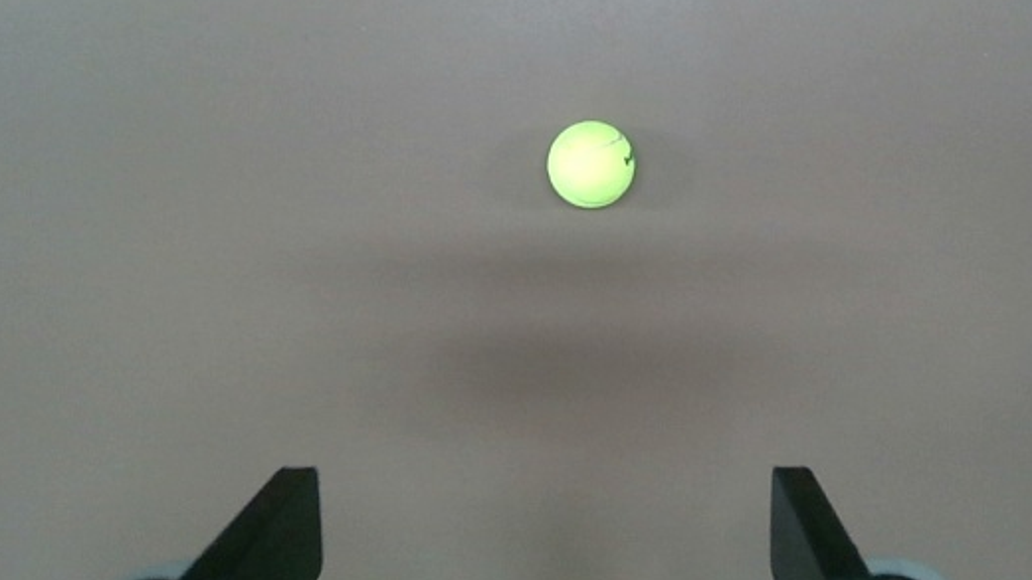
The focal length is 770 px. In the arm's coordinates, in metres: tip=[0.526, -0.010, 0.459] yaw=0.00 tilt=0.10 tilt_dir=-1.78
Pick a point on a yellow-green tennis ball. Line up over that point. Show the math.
Yellow-green tennis ball: pixel (591, 165)
Spot straight below the gripper: (593, 174)
Gap right in the picture ≈ -0.001 m
Gap up in the picture ≈ 0.007 m
Picture right, in the arm's axes = (cos(yaw), sin(yaw)) = (cos(0.00), sin(0.00)) = (1.000, 0.000)
Picture up, in the arm's axes = (-sin(yaw), cos(yaw)) = (0.000, 1.000)
Move = gap right · picture right + gap up · picture up = -0.001 · (1.000, 0.000) + 0.007 · (0.000, 1.000) = (-0.001, 0.007) m
Goal = tip + move = (0.526, -0.010) + (-0.001, 0.007) = (0.525, -0.003) m
Length of the move = √((-0.001)² + 0.007²) = 0.007 m
Already lined up (within 0.02 m)? 0.007 < 0.02, so yes
